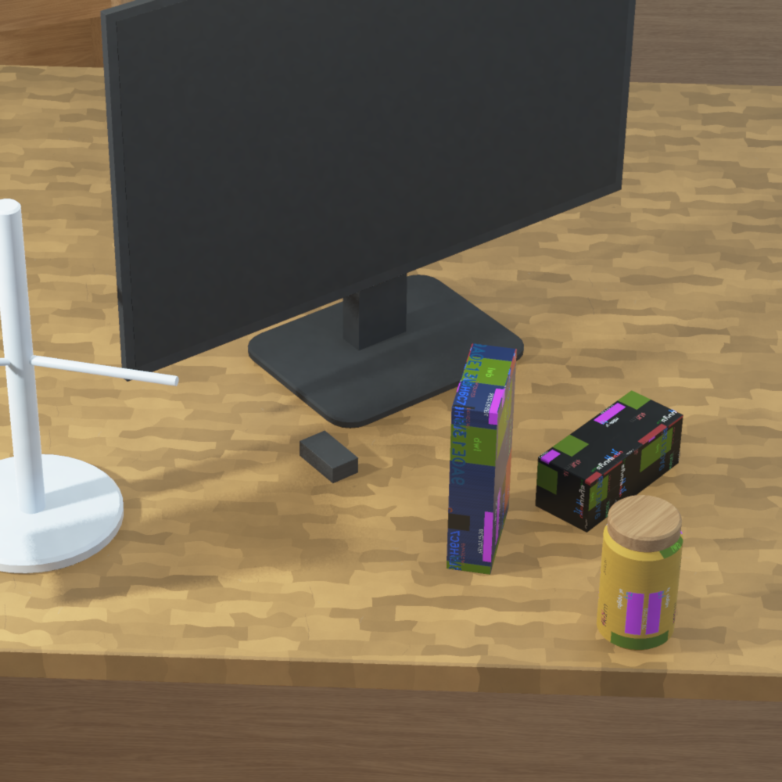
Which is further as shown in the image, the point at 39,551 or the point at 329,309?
the point at 329,309

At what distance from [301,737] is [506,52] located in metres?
1.017

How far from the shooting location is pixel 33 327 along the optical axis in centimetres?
233.7

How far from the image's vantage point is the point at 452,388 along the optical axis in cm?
225.8

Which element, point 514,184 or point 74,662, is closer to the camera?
point 74,662

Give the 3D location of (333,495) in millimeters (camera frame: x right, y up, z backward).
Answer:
(-49, -90, -2127)

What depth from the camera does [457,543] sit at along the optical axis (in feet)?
6.656

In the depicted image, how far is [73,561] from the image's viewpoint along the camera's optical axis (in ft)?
6.692

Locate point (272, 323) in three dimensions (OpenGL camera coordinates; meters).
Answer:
(-0.105, 0.060, -2.193)

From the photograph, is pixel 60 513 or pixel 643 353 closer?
pixel 60 513

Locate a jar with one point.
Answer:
(640, 572)

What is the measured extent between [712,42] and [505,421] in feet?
8.280

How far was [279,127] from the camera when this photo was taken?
2088 millimetres

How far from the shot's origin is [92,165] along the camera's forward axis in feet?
8.498

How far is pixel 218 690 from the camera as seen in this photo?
9.758 ft

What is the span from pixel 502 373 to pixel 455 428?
0.213 ft

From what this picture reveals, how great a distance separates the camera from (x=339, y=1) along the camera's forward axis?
6.765 ft

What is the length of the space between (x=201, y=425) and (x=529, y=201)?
0.383 metres
